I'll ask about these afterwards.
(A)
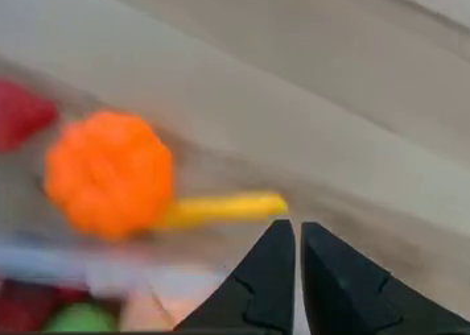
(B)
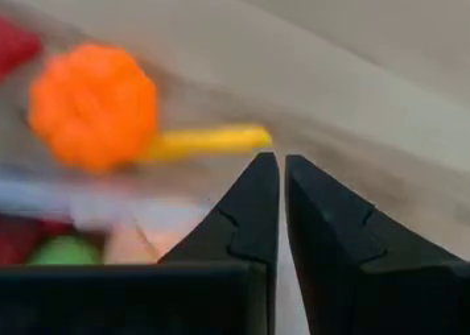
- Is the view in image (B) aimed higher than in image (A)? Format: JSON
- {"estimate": "no"}
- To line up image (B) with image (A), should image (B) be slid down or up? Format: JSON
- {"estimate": "down"}
